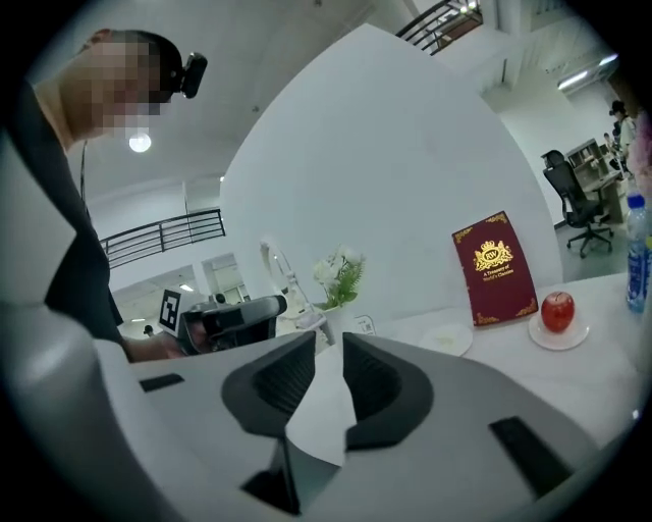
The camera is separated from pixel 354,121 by 0.549 m.
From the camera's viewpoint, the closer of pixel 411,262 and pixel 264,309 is pixel 264,309.
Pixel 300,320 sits 1.114 m from the camera.
